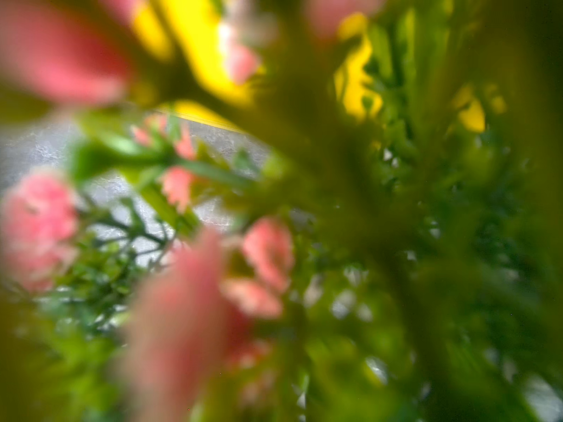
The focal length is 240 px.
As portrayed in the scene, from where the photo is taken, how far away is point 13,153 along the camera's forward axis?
26.9 cm

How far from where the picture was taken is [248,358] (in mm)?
69

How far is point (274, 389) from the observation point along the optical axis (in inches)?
2.29

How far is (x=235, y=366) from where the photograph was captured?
6.4 cm

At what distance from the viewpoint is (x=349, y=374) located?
0.06 meters

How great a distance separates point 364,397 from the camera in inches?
2.24
